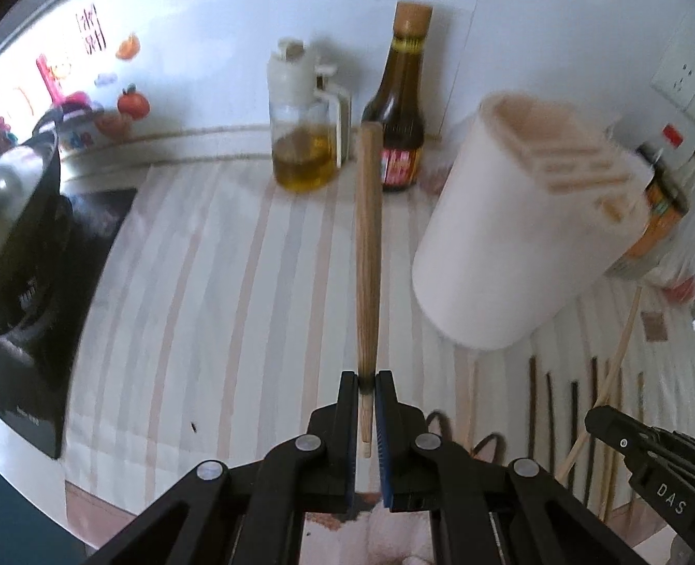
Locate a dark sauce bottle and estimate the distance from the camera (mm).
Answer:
(405,96), 273 mm

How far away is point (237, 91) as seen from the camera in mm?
334

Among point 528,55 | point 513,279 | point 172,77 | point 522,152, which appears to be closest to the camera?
point 522,152

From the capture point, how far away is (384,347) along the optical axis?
298 mm

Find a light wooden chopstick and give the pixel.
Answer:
[367, 255]

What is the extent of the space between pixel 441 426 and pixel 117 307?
37.8 centimetres

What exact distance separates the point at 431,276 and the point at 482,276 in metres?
0.06

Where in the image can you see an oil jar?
(306,120)

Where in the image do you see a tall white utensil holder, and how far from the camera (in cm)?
(522, 234), 16.1 cm

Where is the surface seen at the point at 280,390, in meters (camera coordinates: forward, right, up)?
(0.276, -0.062, -0.098)

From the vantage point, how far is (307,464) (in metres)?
0.07

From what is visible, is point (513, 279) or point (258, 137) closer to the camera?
point (513, 279)

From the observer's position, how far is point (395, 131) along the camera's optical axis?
0.30 metres

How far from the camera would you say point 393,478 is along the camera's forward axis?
0.06 meters

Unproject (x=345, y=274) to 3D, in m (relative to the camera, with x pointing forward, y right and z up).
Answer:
(0.333, -0.002, 0.009)

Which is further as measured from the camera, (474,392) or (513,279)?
(474,392)

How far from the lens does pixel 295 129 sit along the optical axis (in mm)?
309

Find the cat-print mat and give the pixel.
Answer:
[205, 282]

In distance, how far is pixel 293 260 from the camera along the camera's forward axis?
0.34 m

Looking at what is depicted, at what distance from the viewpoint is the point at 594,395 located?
273 mm

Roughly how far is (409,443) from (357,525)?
8.77 inches

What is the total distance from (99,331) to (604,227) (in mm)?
470
